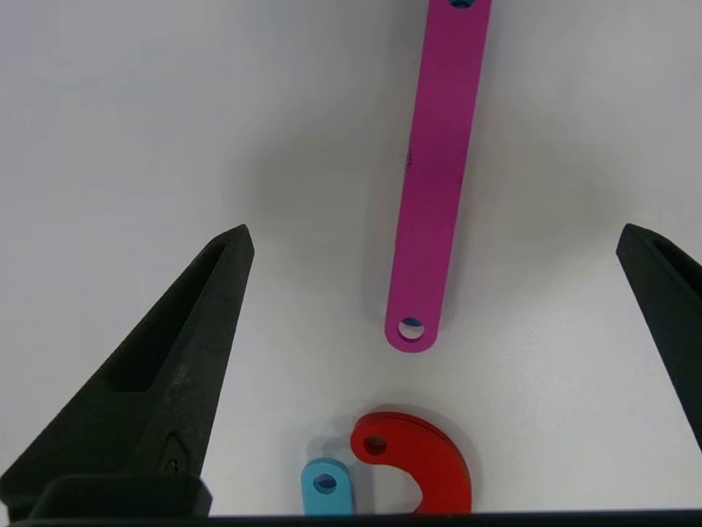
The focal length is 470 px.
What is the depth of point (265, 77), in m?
0.171
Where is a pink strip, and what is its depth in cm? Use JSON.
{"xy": [455, 34], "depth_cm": 15.0}
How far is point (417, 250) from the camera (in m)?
0.164
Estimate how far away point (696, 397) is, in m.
0.092
